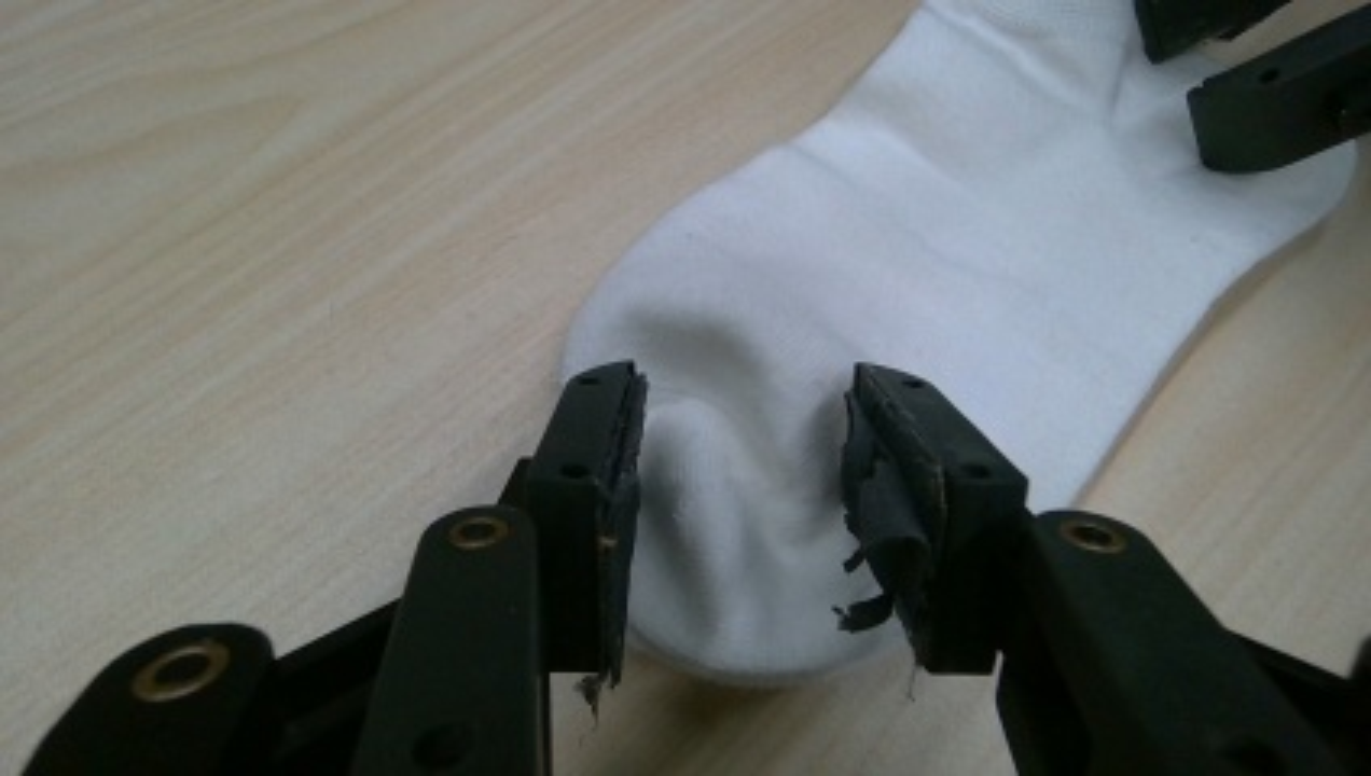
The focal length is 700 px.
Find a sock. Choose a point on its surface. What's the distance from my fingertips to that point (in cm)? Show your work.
Where the fingertips would meet: pixel (745, 434), depth ≈ 11.4 cm
Sock: pixel (987, 237), depth ≈ 13.2 cm
Forward = object depth − fingertip depth = 13.2 − 11.4 = 1.8 cm
Right of the fingertips ≈ 4.7 cm
Down from the fingertips ≈ -3.6 cm
Distance = √(forward² + right² + down²) = √(1.8² + 4.7² + (-3.6)²) = 6.2 cm
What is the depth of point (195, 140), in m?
0.14
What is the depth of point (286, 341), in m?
0.12
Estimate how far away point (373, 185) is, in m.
0.14
